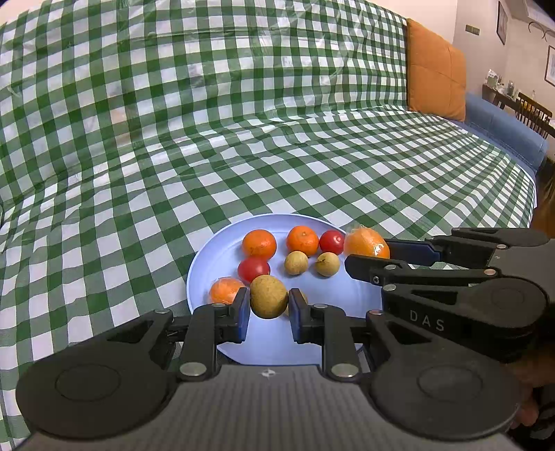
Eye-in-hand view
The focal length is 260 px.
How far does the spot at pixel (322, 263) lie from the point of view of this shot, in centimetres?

27.1 centimetres.

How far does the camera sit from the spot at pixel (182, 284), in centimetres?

27.0 centimetres.

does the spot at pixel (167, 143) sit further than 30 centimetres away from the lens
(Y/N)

Y.

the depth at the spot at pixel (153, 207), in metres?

0.355 metres.

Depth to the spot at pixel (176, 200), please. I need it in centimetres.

37.0 centimetres.

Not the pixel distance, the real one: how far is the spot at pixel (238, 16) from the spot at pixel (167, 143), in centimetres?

35.4 centimetres.

